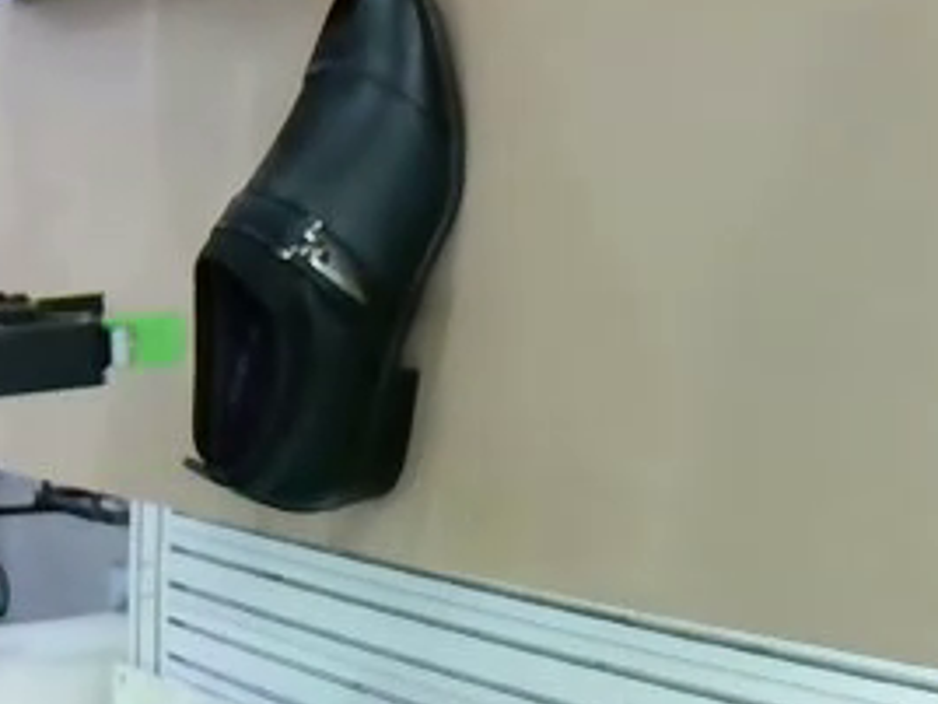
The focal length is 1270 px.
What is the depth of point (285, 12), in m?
0.67
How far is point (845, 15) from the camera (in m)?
0.47
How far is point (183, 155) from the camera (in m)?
0.73
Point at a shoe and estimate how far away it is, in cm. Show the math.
Pixel: (316, 260)
Edges: (230, 208), (435, 251)
Size in the image = sqrt((435 - 230)^2 + (251 - 208)^2) = 209 px
Actual size ≈ 9.9 cm
Depth = focal length * actual size / size in the image = 1270 * 9.9 / 209 = 60.2 cm
